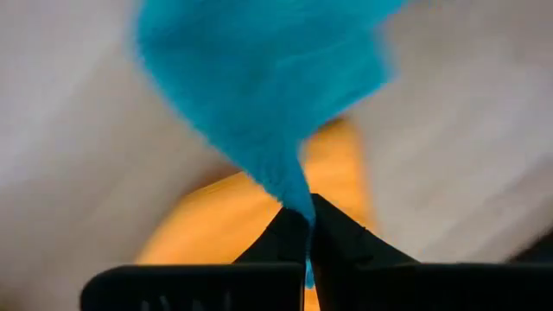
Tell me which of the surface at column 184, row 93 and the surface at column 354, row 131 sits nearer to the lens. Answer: Looks like the surface at column 184, row 93.
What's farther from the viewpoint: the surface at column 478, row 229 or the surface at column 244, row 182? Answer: The surface at column 478, row 229 is farther.
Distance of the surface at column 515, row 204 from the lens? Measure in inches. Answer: The surface at column 515, row 204 sits about 9.9 inches away.
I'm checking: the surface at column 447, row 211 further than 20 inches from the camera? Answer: no
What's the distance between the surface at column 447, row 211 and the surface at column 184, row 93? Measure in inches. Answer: They're about 9.1 inches apart.
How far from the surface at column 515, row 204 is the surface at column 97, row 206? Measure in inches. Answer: I'd say 13.5 inches.
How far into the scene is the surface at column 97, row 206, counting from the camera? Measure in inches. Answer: Roughly 7.2 inches from the viewpoint.
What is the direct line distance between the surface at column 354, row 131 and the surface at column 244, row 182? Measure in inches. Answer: They're about 3.2 inches apart.
